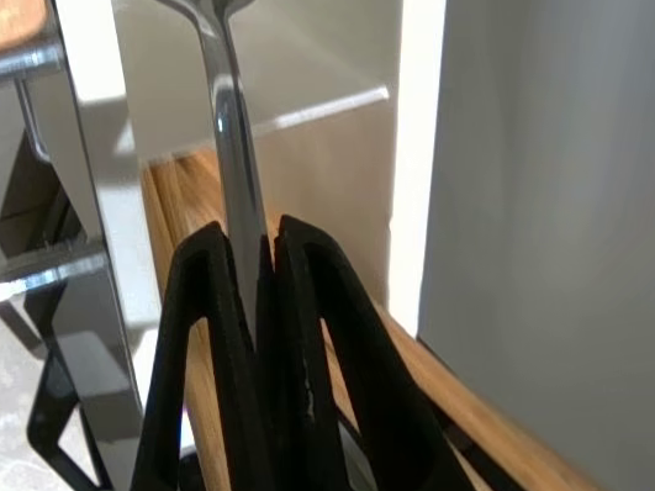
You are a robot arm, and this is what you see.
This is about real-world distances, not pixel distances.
How far is the point at <341, 211> located from the point at <643, 463>? Roughly is fine. Tell me briefly. Roughly 9 cm in a straight line.
Checking: how far is the point at <369, 263> from my camera right now? Roughly is fine. Tell me briefly. Close to 20 cm.
The point at <643, 463> is how far from the camera? Roughly is fine. Tell me briefly. About 19 cm from the camera.
Could you estimate how far the point at <341, 211> is from the camera? Roughly is fine. Tell me briefly. Roughly 20 cm from the viewpoint.
How far back from the lens is the point at <95, 99>? Roughly is fine. Tell me briefly. About 15 cm from the camera.
What is the distance between the point at <95, 99> and the point at <369, 263>, measured point to point? Roughly is fine. Tell me briefly. My estimate is 8 cm.
